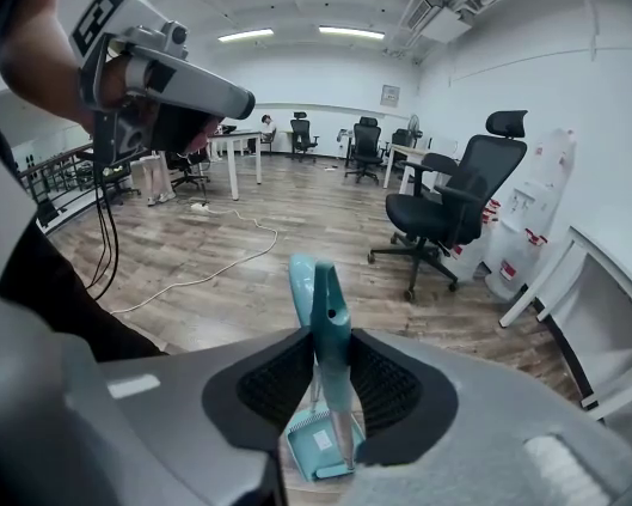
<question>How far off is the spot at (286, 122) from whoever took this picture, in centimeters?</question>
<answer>393.7 cm</answer>
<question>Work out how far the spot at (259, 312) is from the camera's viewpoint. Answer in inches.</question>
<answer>35.0 in</answer>
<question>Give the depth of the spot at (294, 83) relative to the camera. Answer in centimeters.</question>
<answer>327.3 cm</answer>
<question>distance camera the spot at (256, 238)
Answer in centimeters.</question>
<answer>140.5 cm</answer>
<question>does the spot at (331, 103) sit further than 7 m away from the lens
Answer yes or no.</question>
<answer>no</answer>
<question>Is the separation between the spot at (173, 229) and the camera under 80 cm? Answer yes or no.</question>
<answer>no</answer>
